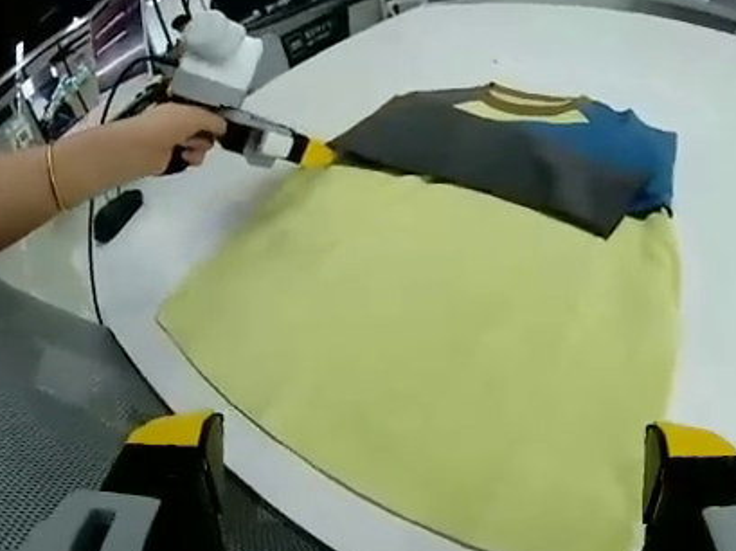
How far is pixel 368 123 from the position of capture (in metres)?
0.421

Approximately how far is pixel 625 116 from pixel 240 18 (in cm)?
285.8

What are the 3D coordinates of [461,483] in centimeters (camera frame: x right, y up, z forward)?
(4.1, -10.1, 16.0)

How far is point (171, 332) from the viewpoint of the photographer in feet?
0.950

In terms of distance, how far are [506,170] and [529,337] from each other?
159mm

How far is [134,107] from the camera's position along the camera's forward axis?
560 millimetres

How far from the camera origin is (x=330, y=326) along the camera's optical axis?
0.248 metres

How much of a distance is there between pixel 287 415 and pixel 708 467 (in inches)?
8.12

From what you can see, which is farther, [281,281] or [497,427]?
[281,281]

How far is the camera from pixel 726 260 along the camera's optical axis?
0.177 meters

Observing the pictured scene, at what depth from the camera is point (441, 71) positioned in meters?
0.508

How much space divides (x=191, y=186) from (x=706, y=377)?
57.0 centimetres

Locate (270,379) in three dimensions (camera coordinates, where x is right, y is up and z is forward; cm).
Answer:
(-6.4, -6.6, 23.4)

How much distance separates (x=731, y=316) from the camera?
0.503 ft

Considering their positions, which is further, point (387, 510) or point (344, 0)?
point (344, 0)

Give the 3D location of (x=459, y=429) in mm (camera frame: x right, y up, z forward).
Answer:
(44, -79, 178)

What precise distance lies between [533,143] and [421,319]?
206 mm

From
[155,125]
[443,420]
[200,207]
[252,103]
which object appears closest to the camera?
[443,420]

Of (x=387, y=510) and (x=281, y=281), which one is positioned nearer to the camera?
(x=387, y=510)

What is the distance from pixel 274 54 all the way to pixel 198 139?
2.074m

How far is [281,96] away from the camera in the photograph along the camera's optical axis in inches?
24.47

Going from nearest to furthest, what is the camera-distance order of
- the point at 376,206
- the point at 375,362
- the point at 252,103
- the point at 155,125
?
the point at 375,362 → the point at 155,125 → the point at 376,206 → the point at 252,103

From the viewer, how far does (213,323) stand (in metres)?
0.281
